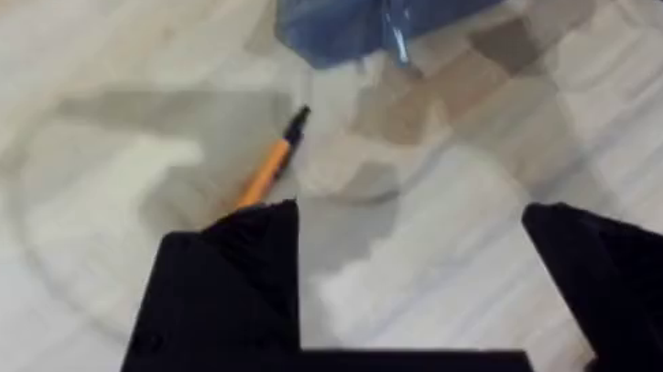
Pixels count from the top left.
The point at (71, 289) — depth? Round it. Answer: 0.36 m.
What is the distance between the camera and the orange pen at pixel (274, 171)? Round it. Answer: 0.39 m.
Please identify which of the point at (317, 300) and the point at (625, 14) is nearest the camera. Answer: The point at (317, 300).
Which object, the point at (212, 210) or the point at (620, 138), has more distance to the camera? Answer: The point at (620, 138).
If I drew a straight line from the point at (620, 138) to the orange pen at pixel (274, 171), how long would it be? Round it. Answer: 0.34 m.
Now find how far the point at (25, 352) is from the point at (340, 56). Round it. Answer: 0.32 m.
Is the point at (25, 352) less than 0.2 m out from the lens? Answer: No.
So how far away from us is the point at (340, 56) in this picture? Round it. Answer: 0.39 m.
